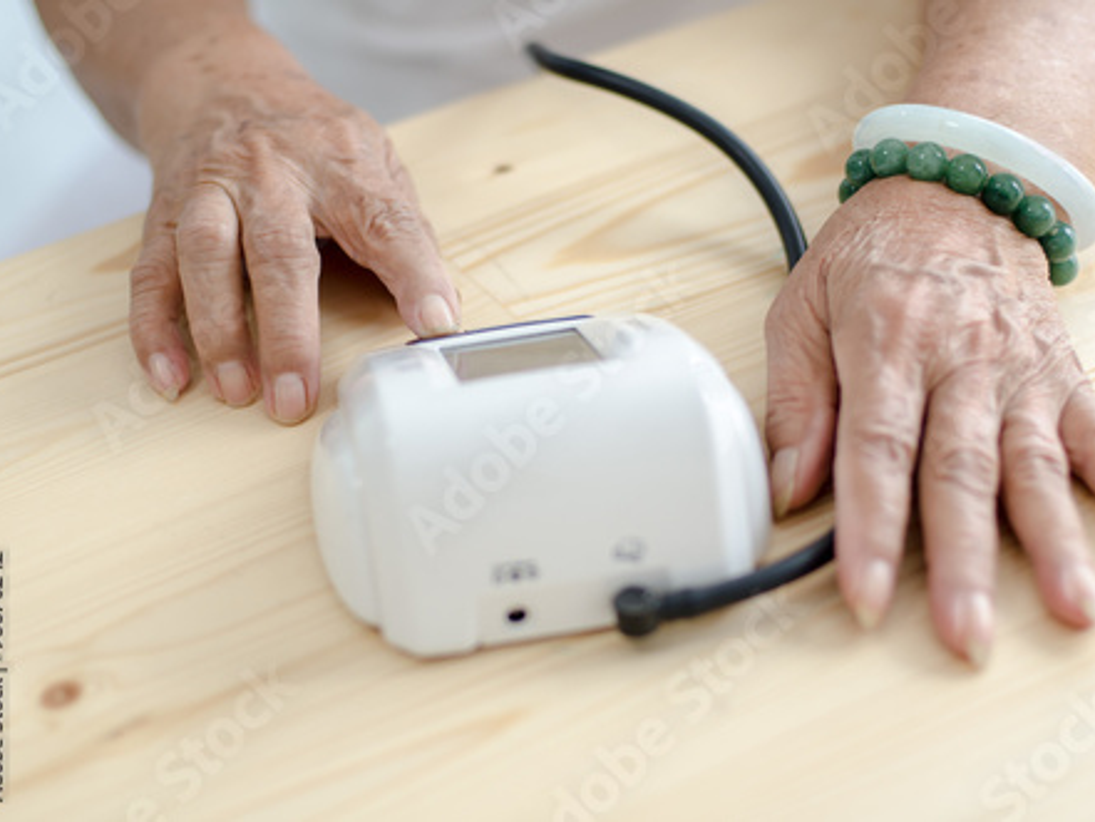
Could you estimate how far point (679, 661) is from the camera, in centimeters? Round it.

Point (679, 661) sits about 49 centimeters away.

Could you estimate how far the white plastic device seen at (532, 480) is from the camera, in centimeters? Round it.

The white plastic device seen at (532, 480) sits about 48 centimeters away.

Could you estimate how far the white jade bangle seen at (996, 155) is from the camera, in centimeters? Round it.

The white jade bangle seen at (996, 155) sits about 59 centimeters away.

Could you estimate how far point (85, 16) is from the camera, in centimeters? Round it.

Point (85, 16) sits about 76 centimeters away.

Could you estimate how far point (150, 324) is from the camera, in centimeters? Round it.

Point (150, 324) sits about 61 centimeters away.

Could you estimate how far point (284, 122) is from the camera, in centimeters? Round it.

Point (284, 122) sits about 66 centimeters away.

